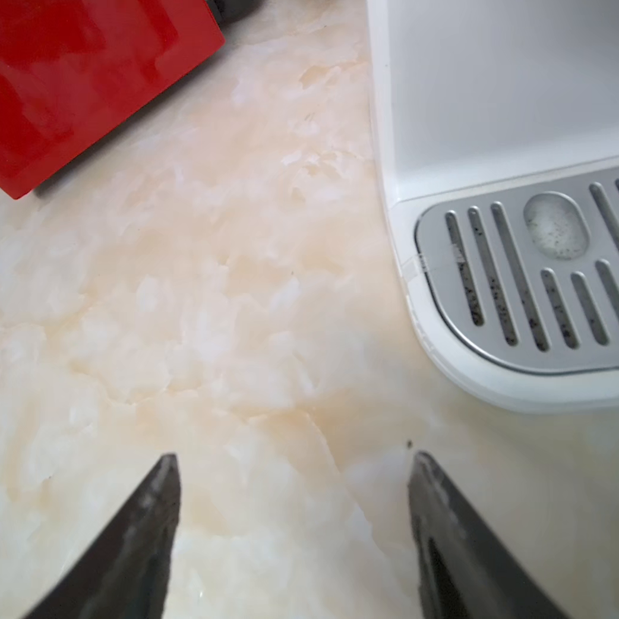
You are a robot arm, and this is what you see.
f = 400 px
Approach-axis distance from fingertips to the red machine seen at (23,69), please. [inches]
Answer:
about 7.0 inches
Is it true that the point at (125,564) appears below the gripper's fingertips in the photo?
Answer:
yes
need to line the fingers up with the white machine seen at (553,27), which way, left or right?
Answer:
right
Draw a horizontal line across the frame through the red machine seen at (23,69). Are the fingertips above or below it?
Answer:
below
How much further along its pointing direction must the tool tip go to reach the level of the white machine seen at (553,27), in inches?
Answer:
about 3.3 inches
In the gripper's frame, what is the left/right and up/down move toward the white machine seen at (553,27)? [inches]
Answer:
right 3.3 inches, up 3.6 inches
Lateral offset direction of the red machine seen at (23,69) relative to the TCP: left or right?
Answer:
left
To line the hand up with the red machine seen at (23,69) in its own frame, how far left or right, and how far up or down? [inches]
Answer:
left 6.0 inches, up 2.9 inches
